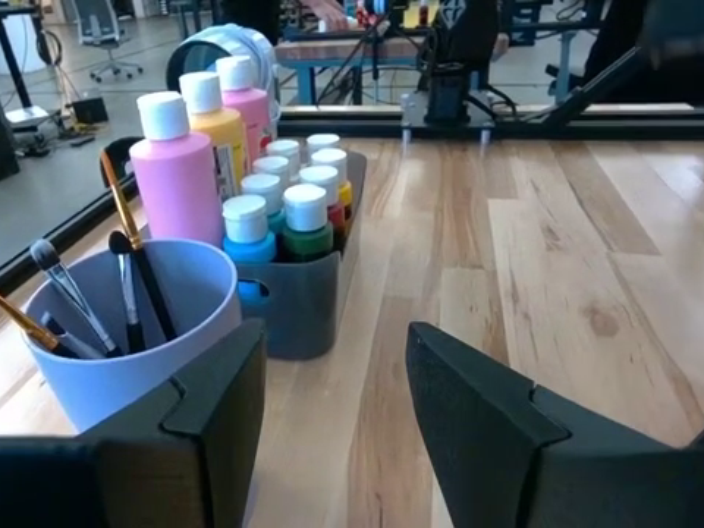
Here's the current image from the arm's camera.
Looking at the image, does the brush near (x=41, y=250) sit to the right of the end effector? (yes/no)
=> no
How far should the end effector advance along its axis to be level with the brush near (x=41, y=250)?
=> Roughly 6.4 cm ahead of the tips.
The brush near (x=41, y=250) relative to the end effector axis, up/down, as seen from the wrist camera?
=> Moving 0.4 cm up aligns it.
